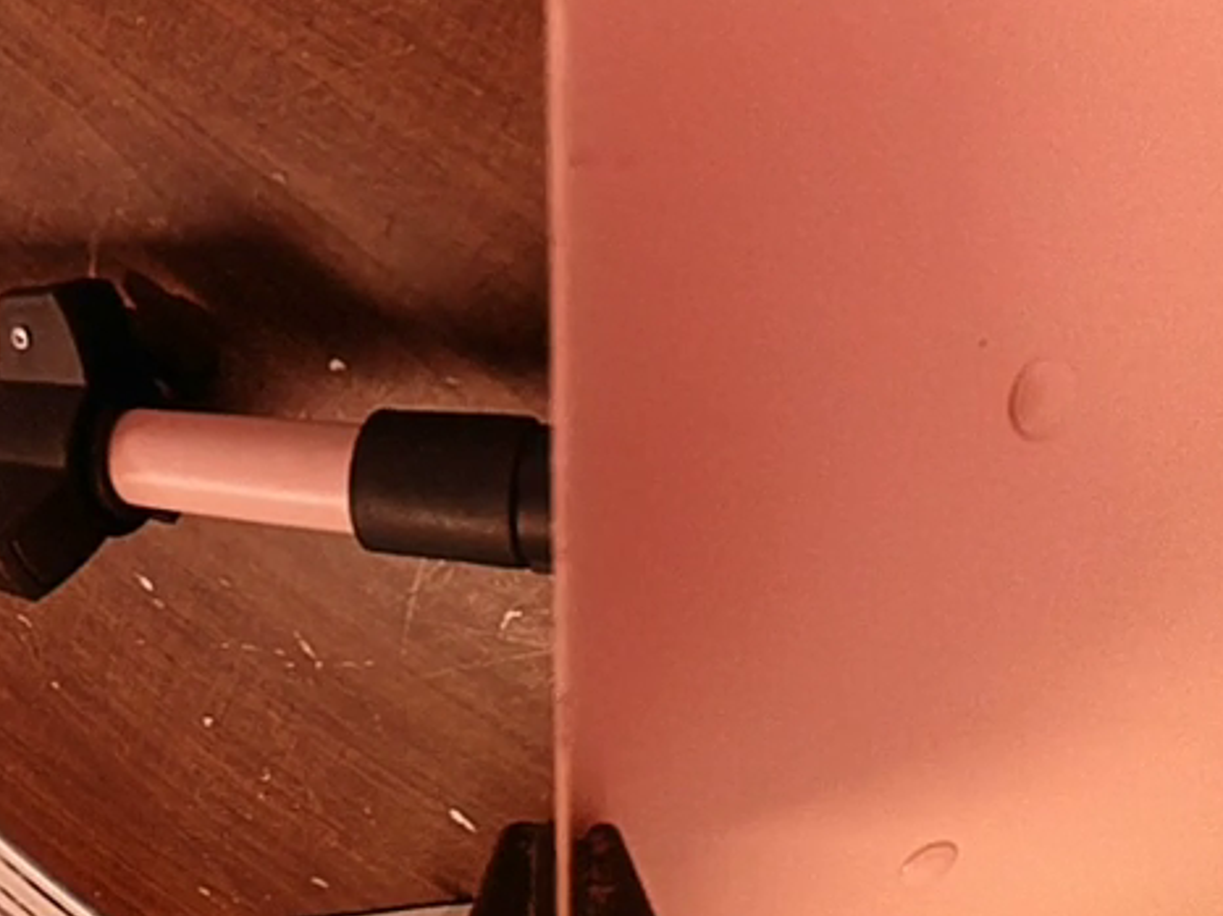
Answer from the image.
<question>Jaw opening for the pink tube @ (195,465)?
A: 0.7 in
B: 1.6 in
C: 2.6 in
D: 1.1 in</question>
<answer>A</answer>
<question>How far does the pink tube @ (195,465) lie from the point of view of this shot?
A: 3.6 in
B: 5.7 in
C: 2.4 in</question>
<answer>B</answer>
